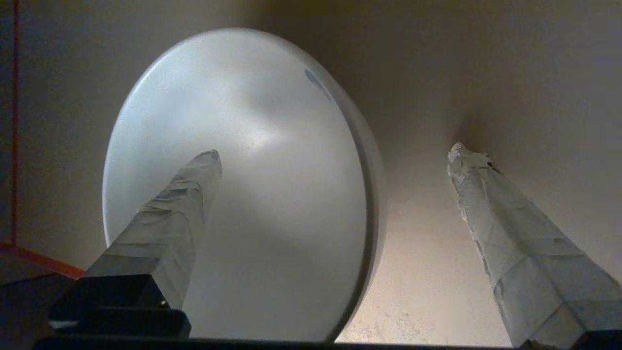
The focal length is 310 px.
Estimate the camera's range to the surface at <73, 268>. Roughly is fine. Roughly 9 inches.
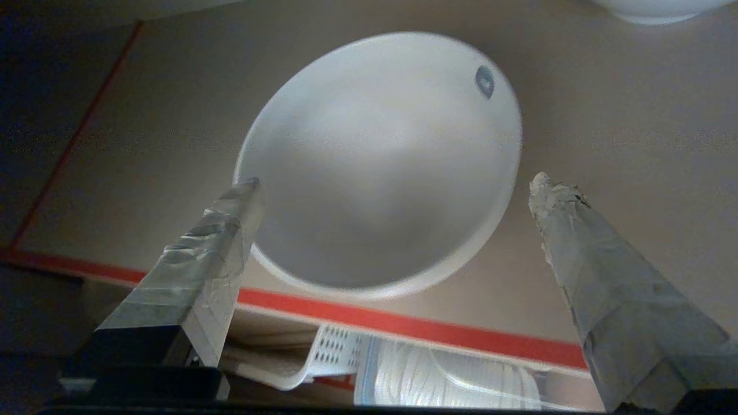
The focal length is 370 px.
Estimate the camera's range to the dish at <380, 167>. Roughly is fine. Roughly 7 inches.
